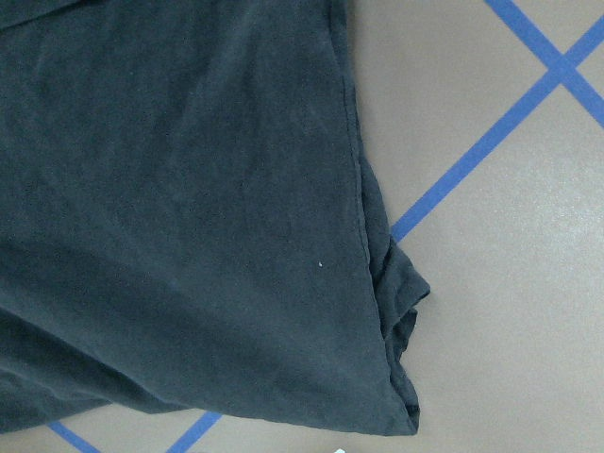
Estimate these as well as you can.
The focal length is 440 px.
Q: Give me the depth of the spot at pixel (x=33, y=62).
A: 251 mm
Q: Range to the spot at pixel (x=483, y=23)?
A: 235 mm
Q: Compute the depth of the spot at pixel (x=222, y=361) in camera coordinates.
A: 269 mm
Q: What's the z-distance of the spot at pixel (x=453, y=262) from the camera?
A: 265 mm
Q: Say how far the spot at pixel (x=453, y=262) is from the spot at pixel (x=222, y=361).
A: 154 mm
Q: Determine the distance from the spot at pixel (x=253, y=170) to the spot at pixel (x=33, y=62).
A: 142 mm
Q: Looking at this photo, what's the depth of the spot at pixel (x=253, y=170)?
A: 252 mm
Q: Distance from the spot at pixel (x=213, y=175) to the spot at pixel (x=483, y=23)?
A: 171 mm
